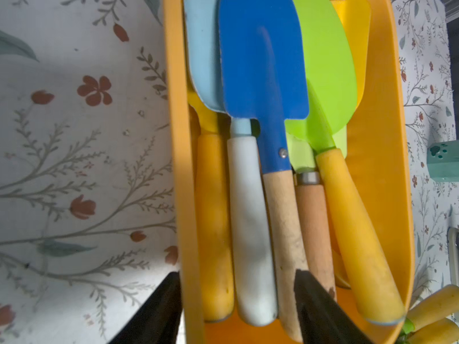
How far laterally do the gripper fingers have to travel to be aligned with the wooden handle at [290, 257]? Answer in centimeters.
Right 3.0 cm.

What is the depth gap between the gripper fingertips and the wooden handle at [290, 257], along the approach direction only? Answer in centimeters.
Approx. 1.5 cm.

